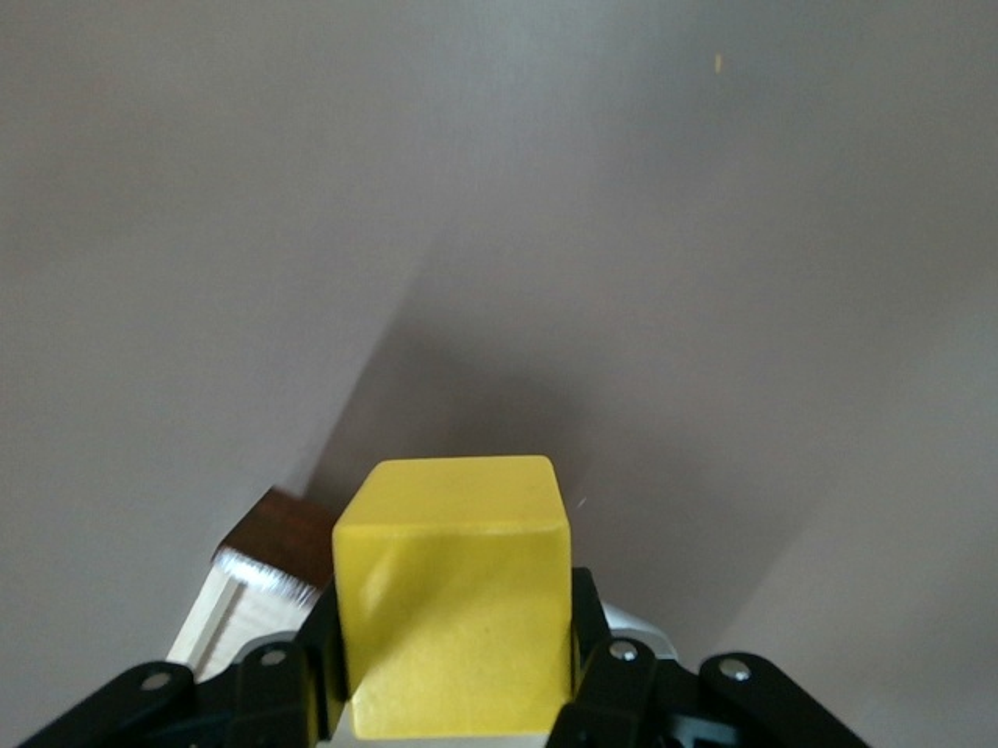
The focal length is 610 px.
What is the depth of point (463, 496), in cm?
13.8
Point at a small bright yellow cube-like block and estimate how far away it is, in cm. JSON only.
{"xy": [452, 553], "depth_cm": 12.2}
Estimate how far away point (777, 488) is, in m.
0.454
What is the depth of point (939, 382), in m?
0.434
